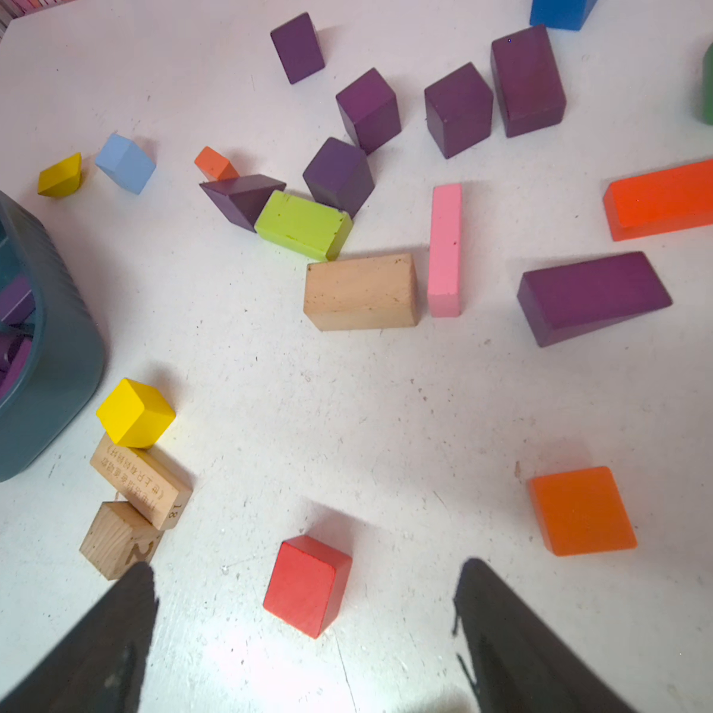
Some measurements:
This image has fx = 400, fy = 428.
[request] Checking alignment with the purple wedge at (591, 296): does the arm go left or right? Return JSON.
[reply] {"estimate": "right"}
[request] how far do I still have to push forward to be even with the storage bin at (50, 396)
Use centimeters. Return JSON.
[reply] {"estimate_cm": 16.9}
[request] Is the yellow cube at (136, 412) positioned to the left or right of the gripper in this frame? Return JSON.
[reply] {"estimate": "left"}
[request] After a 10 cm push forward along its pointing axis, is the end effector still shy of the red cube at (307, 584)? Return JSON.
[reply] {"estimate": false}
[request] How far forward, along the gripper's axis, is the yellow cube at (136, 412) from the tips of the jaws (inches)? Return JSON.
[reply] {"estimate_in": 5.9}
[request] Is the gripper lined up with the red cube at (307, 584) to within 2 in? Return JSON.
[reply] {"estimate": false}
